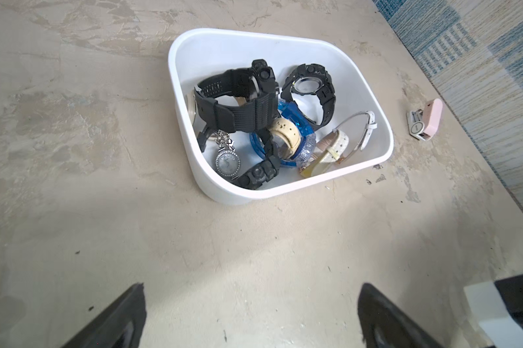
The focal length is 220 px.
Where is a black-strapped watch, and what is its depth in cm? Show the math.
Pixel: (308, 80)
Endpoints: (292, 72), (333, 112)
Apparent span = √((333 − 292)² + (112 − 72)²) = 57 px
Real span ≈ 7.6 cm
Depth = focal length × real span / apparent span = 220 × 7.6 / 57 = 29.3 cm
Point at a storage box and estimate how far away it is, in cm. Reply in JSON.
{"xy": [208, 50], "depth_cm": 22.4}
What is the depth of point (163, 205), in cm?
19.7
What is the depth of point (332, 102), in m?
0.299
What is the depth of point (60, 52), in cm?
21.7
